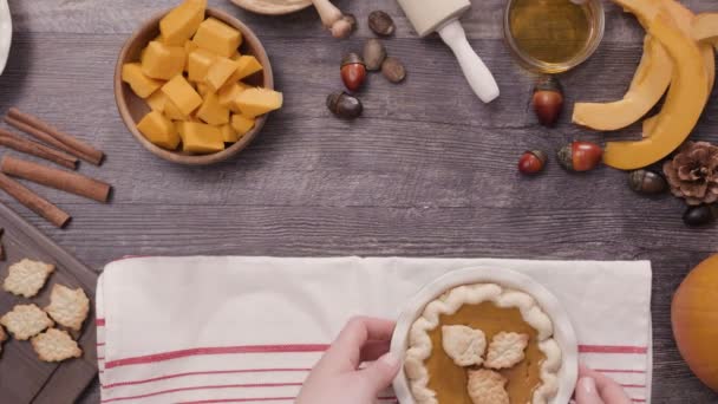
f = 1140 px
Tell me how far into the scene the diced butternut squash near x=258, y=102 sits, measured from the camera. Tell me briefly. Answer: Its depth is about 89.9 cm.
Tell me the distance from the viewpoint to the cinnamon stick near x=58, y=135. Tell me briefly. Answer: It's roughly 94.5 cm from the lens.
What distance is the orange pumpkin wedge near x=674, y=103 from the camera at? Tell me briefly. Answer: About 91.7 cm.
I want to know how far the diced butternut squash near x=258, y=102 is from the acorn near x=548, y=101. Tell me briefly. Answer: 23.7 cm
Depth reading at the wooden bowl near x=141, y=106? Tell me briefly. Answer: 93.2 cm from the camera.
What is the true 3D distance from the orange pumpkin wedge near x=674, y=103 to the wooden bowl near x=141, y=106? Tell me briefly. Answer: Roughly 43.2 cm.
What distance separates the acorn near x=548, y=101 from the camera? Tell me briefly. Answer: Roughly 93.2 cm from the viewpoint.
Work out how far point x=617, y=98 is from the camera's viewpoint. Tell me briefly. Answer: 95.6 cm.
